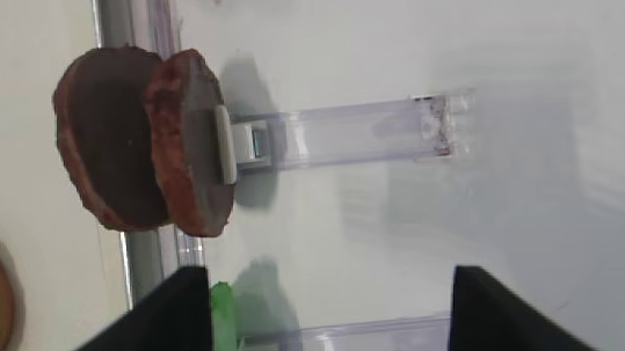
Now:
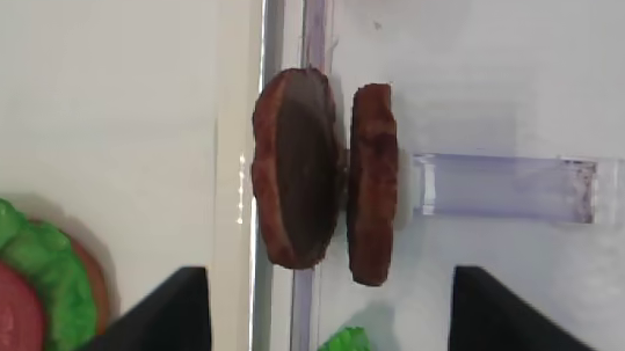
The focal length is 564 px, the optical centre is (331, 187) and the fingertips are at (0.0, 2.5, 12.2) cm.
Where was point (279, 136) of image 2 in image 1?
[75, 109]
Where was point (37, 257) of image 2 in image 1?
out of view
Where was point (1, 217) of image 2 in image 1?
out of view
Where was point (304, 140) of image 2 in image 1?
[120, 113]
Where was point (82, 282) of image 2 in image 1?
out of view
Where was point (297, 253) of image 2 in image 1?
[122, 215]
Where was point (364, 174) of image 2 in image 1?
[152, 130]
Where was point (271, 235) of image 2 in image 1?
[89, 201]
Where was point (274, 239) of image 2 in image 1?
[92, 204]
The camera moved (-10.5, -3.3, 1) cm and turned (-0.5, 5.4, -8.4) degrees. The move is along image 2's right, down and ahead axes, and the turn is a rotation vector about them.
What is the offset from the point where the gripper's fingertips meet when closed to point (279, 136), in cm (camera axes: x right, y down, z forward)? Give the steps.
In image 1: (75, 109)
Lens distortion: small
Without the rotation = (75, 109) rotated by (0.5, -5.4, 8.4) degrees = (23, 58)
Disparity in x = 23 − 279 = -256 px
Pixels from centre = 23 − 331 = -308 px
Depth = (focal length × move right − pixels from centre × move ahead) ÷ disparity = (564 × (-10.5) − (-308) × 1) ÷ (-256) = (-5922 − (-308)) ÷ (-256) = -5614 ÷ (-256) = 21.9 cm
Right of the camera = (x − centre x) × depth ÷ focal length = (279 − 331) × 21.9 ÷ 564 = -2.0 cm
Down from the camera = (y − centre y) × depth ÷ focal length = (136 − 187) × 21.9 ÷ 564 = -2.0 cm
From the fingertips = (right, down, depth) − fingertips = (-2.0, -2.0, 21.9) − (0.0, 2.5, 12.2) = (-2.0, -4.5, 9.7) cm
If I closed now, would that point be between the fingertips? no
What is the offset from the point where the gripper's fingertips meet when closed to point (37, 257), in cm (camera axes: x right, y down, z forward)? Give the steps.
In image 1: out of view, so can't triangulate
Estimated depth ≈ 28.5 cm
Right of the camera ≈ -14.7 cm
Down from the camera ≈ 3.5 cm
From the fingertips = (right, down, depth) − fingertips = (-14.7, 3.5, 28.5) − (0.0, 2.5, 12.2) = (-14.7, 1.0, 16.3) cm
If I closed now, would that point be between the fingertips? no
